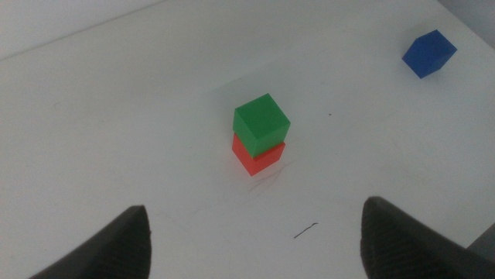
1. How far am I from the green cube at <261, 123>, measured at the fingertips, in mm?
295 millimetres
